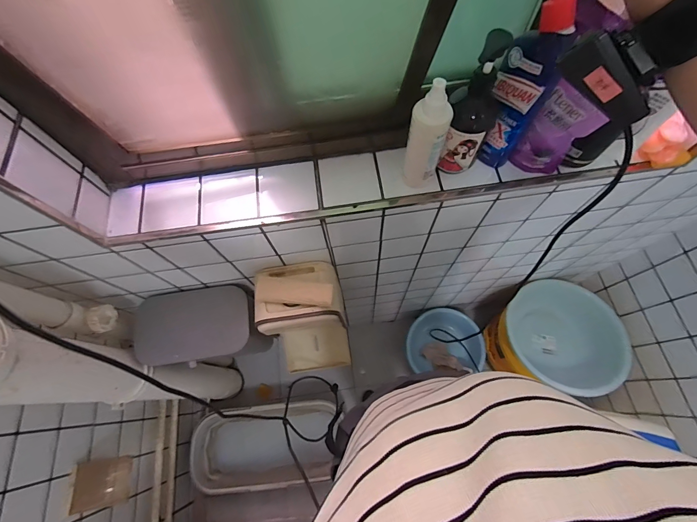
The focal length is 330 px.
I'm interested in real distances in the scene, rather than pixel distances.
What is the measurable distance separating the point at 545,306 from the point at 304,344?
779mm

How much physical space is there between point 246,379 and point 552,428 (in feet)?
4.202

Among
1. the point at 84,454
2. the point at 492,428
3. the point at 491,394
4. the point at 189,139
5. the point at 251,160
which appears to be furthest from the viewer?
the point at 84,454

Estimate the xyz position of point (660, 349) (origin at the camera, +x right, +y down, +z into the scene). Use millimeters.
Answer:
(867, 247, 911)

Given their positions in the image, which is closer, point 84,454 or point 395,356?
point 84,454

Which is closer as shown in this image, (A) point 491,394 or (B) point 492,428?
(B) point 492,428

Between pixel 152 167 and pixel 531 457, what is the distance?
2.132 ft

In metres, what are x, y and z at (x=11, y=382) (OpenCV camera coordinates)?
(-0.483, 0.175, 0.469)

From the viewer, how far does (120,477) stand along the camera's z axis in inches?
32.48

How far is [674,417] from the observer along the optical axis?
892mm

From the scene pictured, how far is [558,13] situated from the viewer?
0.344m

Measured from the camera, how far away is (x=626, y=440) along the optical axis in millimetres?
189

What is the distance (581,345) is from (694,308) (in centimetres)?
28.1

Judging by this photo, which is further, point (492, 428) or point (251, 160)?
point (251, 160)

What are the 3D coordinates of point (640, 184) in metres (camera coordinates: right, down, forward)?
(0.530, -0.138, 0.595)

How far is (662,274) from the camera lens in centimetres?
88.5

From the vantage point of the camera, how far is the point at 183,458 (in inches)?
44.96

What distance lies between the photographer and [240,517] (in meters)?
1.127

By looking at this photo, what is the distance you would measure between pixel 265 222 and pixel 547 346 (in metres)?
0.995

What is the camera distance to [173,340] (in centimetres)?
78.2

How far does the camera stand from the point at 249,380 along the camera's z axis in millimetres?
1289

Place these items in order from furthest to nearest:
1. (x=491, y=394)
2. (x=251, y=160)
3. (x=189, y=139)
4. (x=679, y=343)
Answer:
(x=679, y=343)
(x=251, y=160)
(x=189, y=139)
(x=491, y=394)

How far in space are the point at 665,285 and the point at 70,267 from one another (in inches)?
54.86
